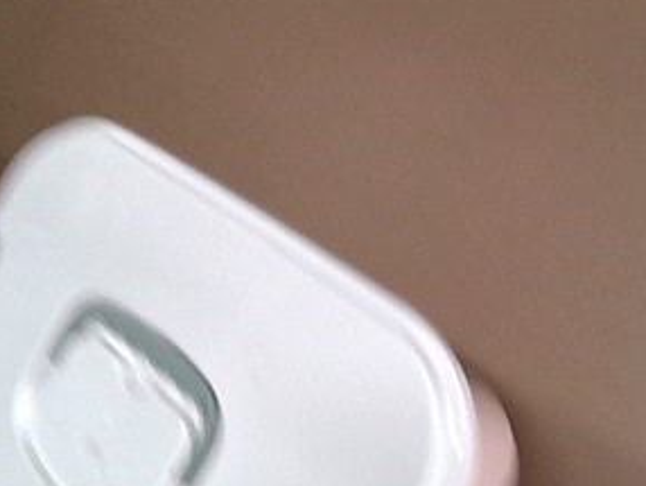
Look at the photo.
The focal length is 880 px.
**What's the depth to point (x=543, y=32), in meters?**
0.531

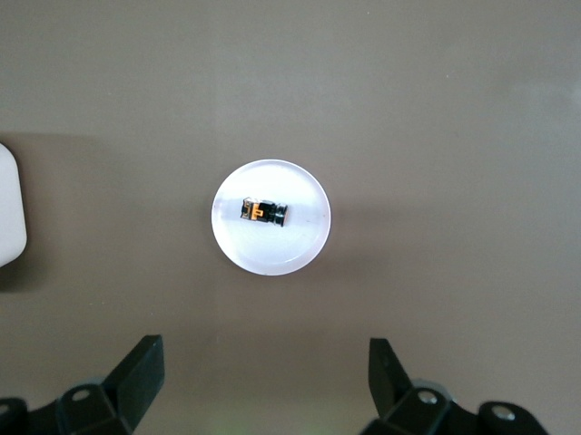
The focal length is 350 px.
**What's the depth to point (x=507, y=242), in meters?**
0.581

